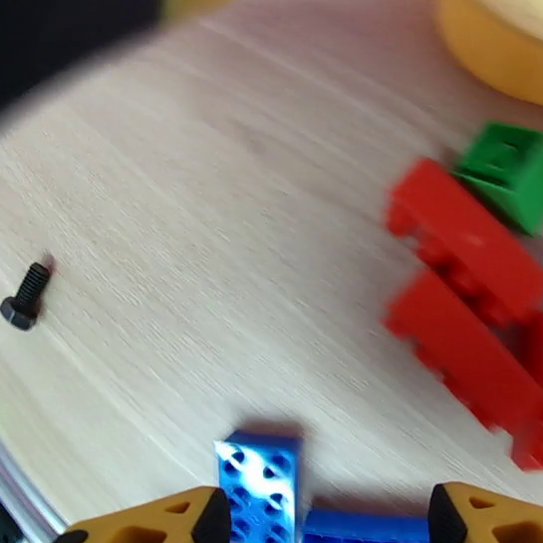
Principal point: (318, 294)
- From the gripper's fingertips, what is the position of the dark screw, in millimetres? Axes: x forward, y left, z up.
= (86, 158, 48)
